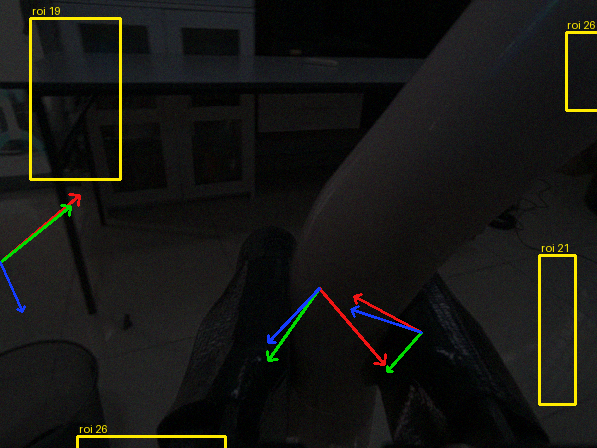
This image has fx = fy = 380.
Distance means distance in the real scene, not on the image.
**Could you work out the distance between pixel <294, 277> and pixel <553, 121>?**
Approx. 56 millimeters

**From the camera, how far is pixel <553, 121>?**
Approx. 70 millimeters

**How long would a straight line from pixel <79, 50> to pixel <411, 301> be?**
Approx. 1503 millimeters

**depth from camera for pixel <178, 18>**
Approx. 1282 millimeters

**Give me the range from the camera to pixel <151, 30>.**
Approx. 1273 millimeters

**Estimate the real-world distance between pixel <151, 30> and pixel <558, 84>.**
Approx. 1458 millimeters

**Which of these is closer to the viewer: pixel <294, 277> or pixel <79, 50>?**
Pixel <294, 277>

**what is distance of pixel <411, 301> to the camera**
Approx. 64 millimeters

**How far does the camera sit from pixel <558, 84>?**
Approx. 67 millimeters

